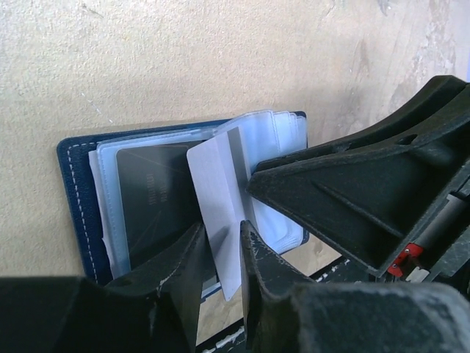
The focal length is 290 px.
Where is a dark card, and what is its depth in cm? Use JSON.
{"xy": [160, 206], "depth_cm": 13.7}
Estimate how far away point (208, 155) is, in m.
0.147
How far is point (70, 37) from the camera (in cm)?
11.2
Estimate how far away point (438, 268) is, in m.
0.129
